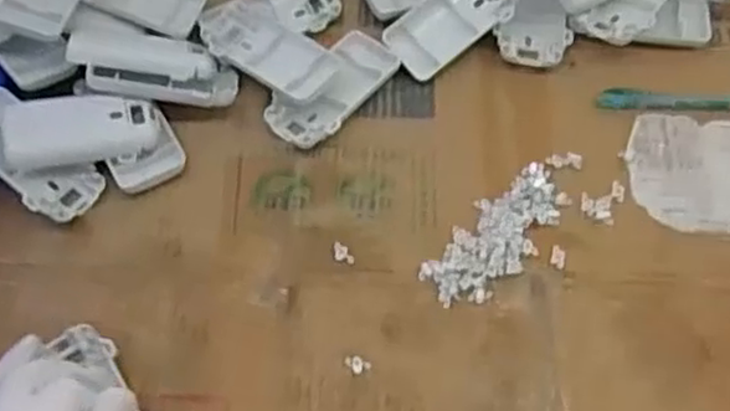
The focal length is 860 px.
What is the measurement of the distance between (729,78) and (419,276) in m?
0.256

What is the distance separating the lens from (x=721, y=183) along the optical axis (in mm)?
539

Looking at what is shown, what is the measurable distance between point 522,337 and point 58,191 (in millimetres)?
295

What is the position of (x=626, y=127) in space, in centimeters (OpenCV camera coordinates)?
(16.9, -5.1, 56.0)

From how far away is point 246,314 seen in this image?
1.655 feet

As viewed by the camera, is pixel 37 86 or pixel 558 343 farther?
pixel 37 86

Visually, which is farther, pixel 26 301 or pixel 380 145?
pixel 380 145

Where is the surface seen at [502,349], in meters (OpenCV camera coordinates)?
(0.078, 0.082, 0.492)

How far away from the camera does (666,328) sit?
49.8 cm

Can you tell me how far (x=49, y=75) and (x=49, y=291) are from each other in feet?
0.460

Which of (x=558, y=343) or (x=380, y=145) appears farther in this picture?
(x=380, y=145)

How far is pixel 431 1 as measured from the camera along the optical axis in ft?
1.906

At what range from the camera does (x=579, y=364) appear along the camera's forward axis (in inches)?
19.20

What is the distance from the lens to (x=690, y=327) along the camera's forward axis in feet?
1.632

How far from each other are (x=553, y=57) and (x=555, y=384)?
22.0cm

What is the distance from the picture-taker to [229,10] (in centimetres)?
58.6

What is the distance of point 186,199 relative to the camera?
1.776 ft

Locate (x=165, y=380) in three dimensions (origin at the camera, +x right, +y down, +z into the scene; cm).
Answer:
(-11.4, 10.0, 48.7)

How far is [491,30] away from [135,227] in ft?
0.873

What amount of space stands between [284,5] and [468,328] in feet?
0.853

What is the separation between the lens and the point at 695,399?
1.575 feet
